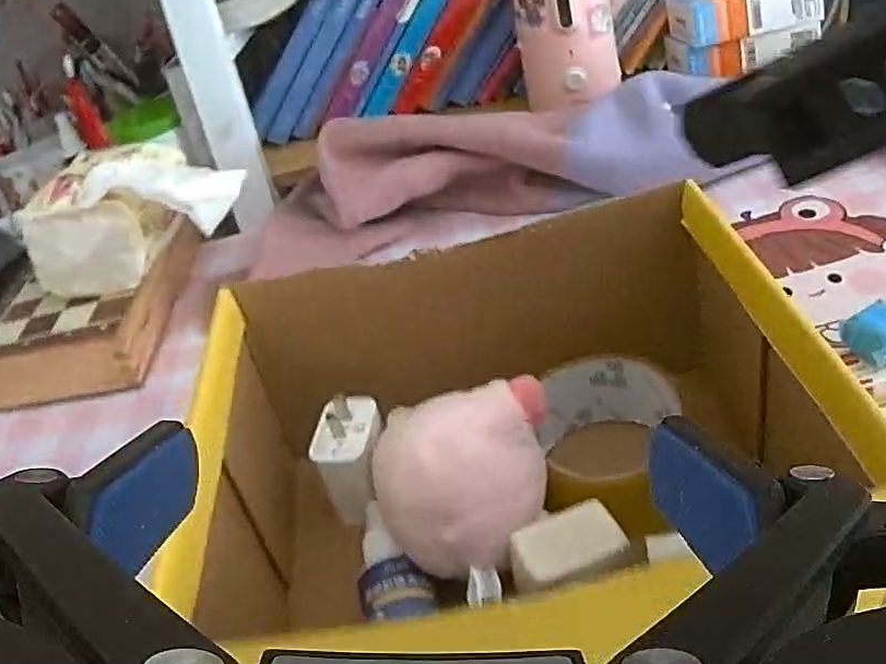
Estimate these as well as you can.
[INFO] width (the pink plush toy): 0.07 m
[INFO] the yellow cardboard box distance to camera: 0.40 m
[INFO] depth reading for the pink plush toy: 0.31 m
